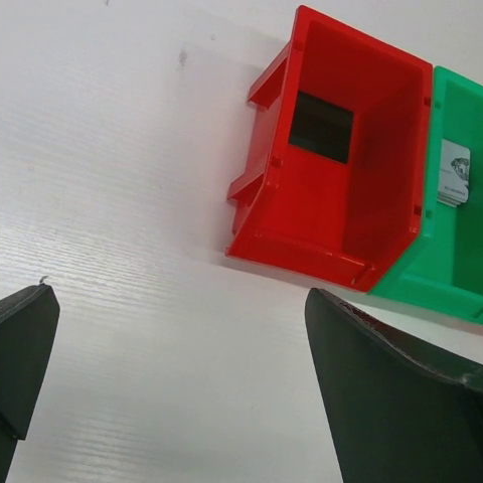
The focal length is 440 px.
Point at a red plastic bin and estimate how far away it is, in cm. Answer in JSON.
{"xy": [324, 193], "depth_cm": 37.5}
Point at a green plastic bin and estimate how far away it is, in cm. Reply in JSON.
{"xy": [470, 266], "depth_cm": 38.9}
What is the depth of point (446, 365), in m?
0.080
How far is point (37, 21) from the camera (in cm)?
33.0
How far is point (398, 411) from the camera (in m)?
0.080
